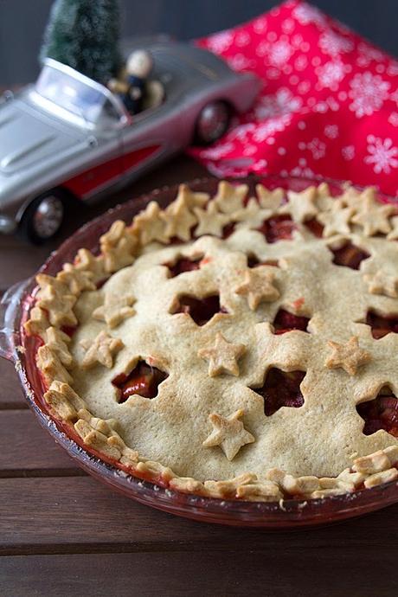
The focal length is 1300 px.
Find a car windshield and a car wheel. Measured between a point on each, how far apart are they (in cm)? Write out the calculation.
Car windshield: at (76, 95), depth ≈ 94.0 cm
Car wheel: at (43, 217), depth ≈ 89.9 cm
Offset across the image ≈ 9.3 cm
Depth offset = 94.0 - 89.9 = 4.1 cm
Total distance = √(offset across the image² + depth offset²) = √(9.3² + 4.1²) = 10.2 cm
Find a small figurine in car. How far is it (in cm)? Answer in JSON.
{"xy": [133, 80], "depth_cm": 94.2}
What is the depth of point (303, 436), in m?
0.718
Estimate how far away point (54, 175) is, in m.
0.900
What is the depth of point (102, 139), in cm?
92.3
